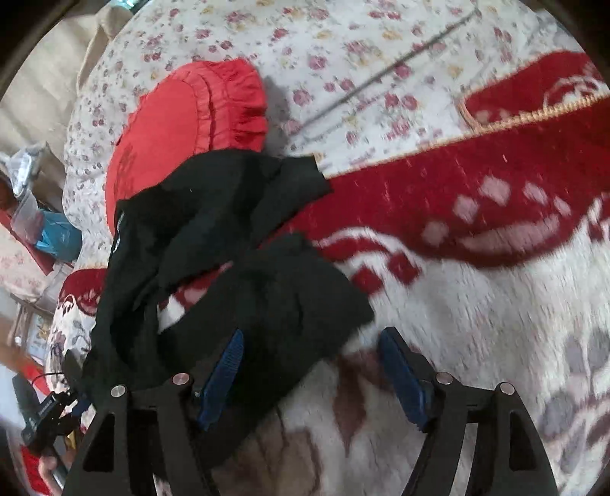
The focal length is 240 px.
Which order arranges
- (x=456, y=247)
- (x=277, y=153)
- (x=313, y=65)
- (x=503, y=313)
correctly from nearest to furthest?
(x=503, y=313) → (x=456, y=247) → (x=313, y=65) → (x=277, y=153)

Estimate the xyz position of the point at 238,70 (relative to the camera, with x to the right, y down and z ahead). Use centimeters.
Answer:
(-9.7, -28.3, 23.8)

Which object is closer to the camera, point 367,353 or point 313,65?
point 367,353

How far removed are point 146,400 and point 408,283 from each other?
139 mm

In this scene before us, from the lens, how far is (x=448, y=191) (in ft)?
0.435

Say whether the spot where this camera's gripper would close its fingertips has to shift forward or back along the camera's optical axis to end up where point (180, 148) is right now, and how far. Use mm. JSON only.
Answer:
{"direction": "forward", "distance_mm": 133}

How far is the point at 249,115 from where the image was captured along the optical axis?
27.5cm

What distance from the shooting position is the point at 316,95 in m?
0.286

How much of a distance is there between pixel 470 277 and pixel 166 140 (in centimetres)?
37.6

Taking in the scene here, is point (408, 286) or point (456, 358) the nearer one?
point (456, 358)

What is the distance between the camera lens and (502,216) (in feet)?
0.348

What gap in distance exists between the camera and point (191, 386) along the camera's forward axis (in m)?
0.071

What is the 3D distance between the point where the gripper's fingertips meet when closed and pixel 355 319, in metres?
0.028

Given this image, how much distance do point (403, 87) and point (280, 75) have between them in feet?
0.600

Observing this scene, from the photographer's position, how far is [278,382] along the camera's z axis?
0.136 meters

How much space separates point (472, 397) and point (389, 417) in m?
0.057

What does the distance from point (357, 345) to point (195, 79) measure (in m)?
0.373

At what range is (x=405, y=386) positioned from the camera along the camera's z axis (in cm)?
8.0

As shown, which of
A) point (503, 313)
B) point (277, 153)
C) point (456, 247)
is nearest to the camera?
point (503, 313)

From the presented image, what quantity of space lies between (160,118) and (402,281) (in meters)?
0.367

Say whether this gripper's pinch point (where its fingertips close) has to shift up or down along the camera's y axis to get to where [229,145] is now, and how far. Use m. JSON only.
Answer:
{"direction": "up", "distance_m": 0.204}

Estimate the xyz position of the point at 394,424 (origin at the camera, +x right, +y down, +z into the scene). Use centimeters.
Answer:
(4.7, 8.4, 10.0)

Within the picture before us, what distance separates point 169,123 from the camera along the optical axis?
9.68 inches

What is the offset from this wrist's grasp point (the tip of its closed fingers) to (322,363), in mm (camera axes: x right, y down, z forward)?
(8, 20, 5)

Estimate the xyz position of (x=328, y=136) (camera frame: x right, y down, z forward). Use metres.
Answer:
(0.032, -0.191, 0.301)

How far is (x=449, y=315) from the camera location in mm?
107

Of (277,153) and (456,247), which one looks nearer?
(456,247)
